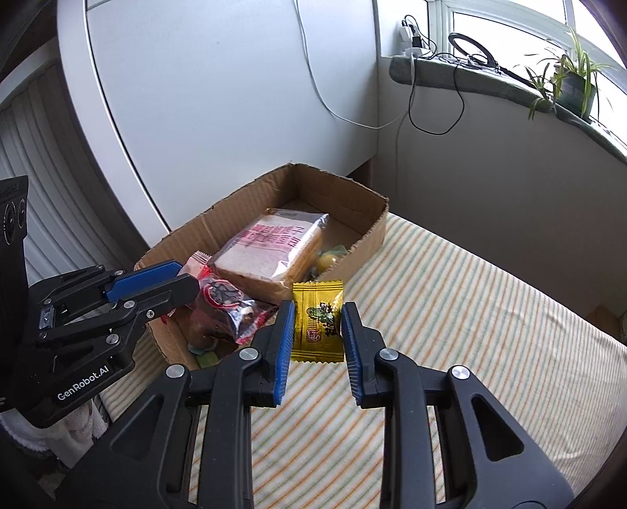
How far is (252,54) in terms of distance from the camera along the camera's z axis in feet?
0.904

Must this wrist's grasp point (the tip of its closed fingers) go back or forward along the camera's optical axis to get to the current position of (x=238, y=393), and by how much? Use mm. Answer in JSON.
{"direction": "back", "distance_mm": 71}

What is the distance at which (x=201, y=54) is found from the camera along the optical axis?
8.69 inches

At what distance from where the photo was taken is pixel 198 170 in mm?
316

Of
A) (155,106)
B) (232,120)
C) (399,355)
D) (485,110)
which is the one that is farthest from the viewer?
(485,110)

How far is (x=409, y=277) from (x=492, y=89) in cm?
50.3

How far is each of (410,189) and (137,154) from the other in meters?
0.698

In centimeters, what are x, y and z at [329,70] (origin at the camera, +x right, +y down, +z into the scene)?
(3.0, -36.8, 40.5)

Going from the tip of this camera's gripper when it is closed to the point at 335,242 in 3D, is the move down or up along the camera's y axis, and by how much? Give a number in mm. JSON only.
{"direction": "up", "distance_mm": 43}

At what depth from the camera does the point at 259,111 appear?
34.6 centimetres

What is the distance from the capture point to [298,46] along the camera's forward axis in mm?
324

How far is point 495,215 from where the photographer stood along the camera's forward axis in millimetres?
524

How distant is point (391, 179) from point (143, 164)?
0.677 meters

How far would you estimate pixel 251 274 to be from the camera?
0.683 ft

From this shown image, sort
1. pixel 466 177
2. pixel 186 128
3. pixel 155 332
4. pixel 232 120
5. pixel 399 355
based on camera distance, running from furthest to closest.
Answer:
1. pixel 466 177
2. pixel 232 120
3. pixel 186 128
4. pixel 155 332
5. pixel 399 355

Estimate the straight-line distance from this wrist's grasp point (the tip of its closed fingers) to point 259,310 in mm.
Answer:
82

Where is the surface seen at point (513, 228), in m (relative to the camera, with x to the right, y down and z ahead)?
(0.549, -0.053, 0.497)

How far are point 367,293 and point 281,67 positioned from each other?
382 millimetres

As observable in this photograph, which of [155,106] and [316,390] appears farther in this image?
[155,106]

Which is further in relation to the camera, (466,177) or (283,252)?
(466,177)

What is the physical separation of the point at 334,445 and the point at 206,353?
5.73 inches

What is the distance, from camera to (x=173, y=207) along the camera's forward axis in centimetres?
30.8

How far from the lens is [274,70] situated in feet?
1.055

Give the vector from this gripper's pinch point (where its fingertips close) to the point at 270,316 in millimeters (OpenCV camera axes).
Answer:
(-39, 22, 68)

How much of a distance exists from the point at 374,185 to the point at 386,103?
29.5cm

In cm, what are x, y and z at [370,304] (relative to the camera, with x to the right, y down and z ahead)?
(5.7, 5.8, 23.6)

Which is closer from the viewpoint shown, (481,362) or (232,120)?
(481,362)
